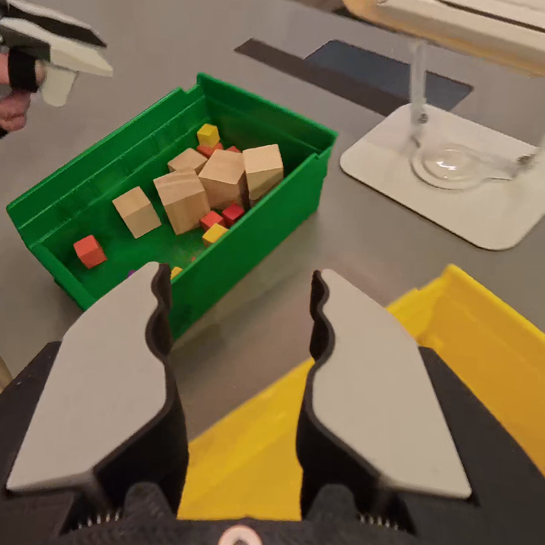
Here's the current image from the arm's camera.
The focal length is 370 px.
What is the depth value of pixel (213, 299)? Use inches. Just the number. 15
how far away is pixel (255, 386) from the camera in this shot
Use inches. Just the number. 14
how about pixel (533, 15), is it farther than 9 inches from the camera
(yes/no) Yes
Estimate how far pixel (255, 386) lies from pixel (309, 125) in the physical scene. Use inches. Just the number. 11
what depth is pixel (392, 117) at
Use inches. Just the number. 21
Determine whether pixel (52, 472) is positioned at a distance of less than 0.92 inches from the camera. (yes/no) No
